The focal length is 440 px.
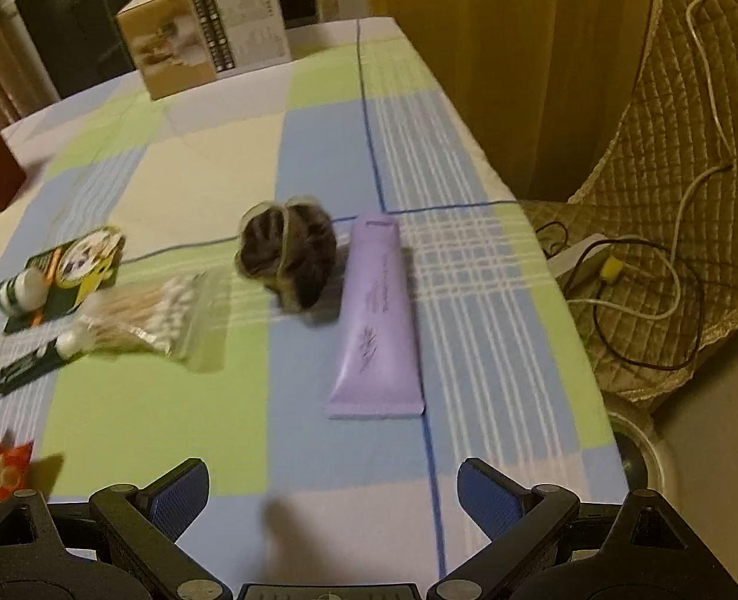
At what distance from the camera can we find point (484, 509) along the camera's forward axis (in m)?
0.10

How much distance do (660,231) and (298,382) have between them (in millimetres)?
648

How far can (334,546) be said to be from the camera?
0.546 feet

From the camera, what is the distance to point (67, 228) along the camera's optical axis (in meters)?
0.33

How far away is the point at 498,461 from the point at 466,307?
0.09m

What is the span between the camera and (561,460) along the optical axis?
0.598ft

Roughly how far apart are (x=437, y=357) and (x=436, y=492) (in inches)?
2.67

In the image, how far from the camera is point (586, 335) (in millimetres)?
591

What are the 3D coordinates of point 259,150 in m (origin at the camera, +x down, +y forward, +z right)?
(-0.131, 0.358, -0.091)

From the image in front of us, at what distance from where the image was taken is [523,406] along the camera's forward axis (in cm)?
20.0

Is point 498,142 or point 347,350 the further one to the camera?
point 498,142

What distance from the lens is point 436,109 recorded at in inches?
14.61

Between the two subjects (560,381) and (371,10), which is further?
(371,10)

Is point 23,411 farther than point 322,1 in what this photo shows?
No

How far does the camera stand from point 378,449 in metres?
0.19

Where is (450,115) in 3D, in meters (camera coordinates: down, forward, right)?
(-0.166, 0.365, 0.075)

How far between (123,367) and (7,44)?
5.924ft

